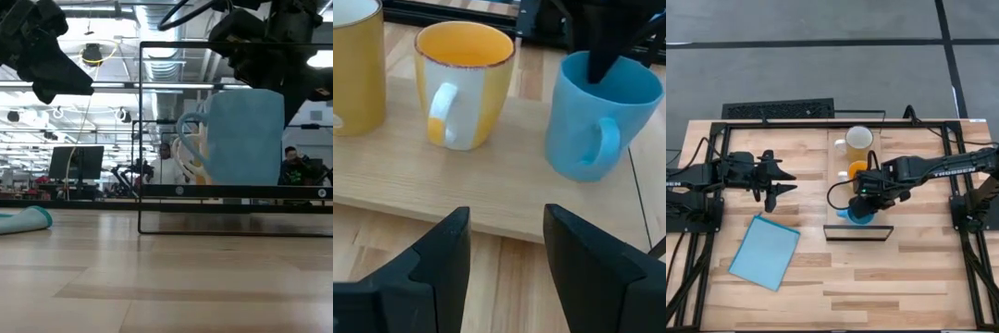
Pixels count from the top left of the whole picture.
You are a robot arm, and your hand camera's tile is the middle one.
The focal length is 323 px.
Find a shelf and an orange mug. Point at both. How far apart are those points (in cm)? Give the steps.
Shelf: at (404, 180), depth ≈ 30.3 cm
Orange mug: at (463, 80), depth ≈ 25.2 cm
Difference in the image plane ≈ 9.9 cm
Depth difference = 30.3 − 25.2 = 5.1 cm
Straight-line distance = √(difference in the image plane² + depth difference²) = √(9.9² + 5.1²) = 11.1 cm
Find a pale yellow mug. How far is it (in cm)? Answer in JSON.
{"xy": [334, 61], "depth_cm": 26.2}
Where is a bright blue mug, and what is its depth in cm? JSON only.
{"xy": [597, 115], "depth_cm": 26.3}
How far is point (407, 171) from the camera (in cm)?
31.1
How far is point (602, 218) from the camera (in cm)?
29.4
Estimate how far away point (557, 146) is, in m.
0.314
